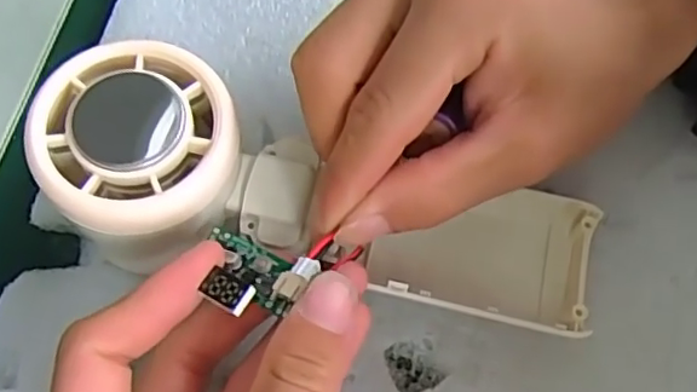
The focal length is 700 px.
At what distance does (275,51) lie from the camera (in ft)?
0.85

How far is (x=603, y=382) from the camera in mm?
219

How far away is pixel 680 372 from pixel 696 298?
0.082 ft

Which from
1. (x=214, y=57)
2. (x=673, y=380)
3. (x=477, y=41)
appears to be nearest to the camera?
(x=477, y=41)

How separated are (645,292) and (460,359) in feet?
0.21

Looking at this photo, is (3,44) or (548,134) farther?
(3,44)

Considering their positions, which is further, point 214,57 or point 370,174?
point 214,57

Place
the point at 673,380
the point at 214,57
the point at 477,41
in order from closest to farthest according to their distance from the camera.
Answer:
the point at 477,41
the point at 673,380
the point at 214,57

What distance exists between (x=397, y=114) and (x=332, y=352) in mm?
61

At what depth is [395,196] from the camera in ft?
0.61

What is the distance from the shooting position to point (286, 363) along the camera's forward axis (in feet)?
0.54

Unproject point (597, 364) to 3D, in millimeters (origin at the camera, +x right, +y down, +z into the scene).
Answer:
(78, 53, 221)

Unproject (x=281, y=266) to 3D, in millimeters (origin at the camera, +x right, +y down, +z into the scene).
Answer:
(-18, 19, 189)

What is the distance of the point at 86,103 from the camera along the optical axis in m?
0.19

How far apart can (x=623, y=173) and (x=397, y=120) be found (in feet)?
0.36

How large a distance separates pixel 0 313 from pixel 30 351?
1.7 cm

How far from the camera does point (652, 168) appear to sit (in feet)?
0.81

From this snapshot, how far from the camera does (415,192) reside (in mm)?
185

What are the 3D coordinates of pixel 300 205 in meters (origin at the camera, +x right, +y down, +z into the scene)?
(-0.014, 0.003, 0.207)

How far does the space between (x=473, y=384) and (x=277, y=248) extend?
0.08 meters

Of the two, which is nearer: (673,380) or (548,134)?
(548,134)

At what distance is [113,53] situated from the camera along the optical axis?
0.20 m

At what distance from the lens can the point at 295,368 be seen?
0.541 ft
